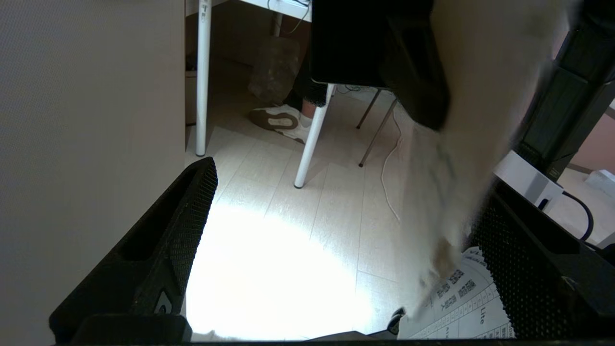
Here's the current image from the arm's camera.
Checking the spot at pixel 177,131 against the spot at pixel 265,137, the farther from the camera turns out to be the spot at pixel 265,137.
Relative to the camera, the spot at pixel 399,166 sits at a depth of 69.1 inches.
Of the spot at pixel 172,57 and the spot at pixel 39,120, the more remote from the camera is the spot at pixel 172,57.
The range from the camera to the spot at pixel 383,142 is 74.7 inches.
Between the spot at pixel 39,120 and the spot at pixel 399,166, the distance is 66.2 inches.
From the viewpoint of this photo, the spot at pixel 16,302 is 11.3 inches away.
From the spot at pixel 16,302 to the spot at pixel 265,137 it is 53.8 inches.
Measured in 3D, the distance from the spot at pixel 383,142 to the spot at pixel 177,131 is 64.6 inches.
